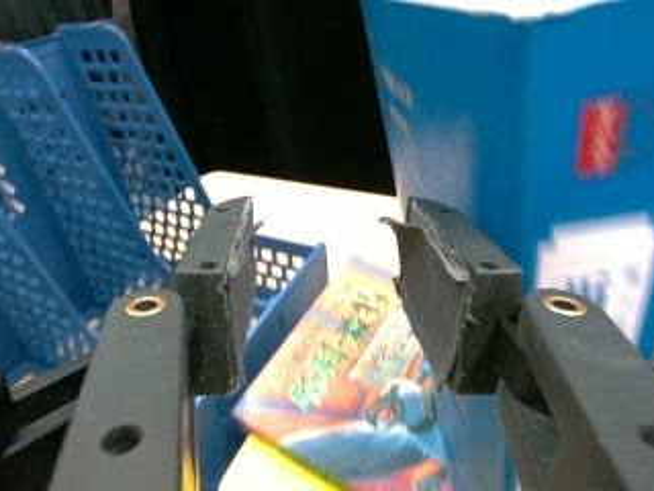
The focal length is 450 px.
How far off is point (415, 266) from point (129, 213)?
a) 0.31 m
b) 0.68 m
a

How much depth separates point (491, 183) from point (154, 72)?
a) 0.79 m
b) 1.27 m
b

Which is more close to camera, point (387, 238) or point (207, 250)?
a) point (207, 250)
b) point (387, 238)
a

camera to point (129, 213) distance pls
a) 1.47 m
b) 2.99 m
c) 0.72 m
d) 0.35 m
d

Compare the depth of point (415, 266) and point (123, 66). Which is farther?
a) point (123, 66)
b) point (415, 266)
a

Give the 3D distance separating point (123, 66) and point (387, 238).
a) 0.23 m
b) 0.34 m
b

